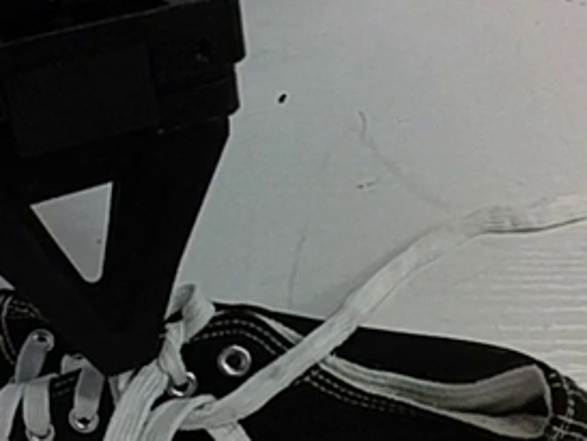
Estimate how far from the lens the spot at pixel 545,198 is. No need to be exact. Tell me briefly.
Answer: Close to 29 cm.
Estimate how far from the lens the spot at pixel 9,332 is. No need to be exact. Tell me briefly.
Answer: Close to 24 cm.
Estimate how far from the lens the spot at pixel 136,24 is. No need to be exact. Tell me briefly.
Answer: Close to 13 cm.
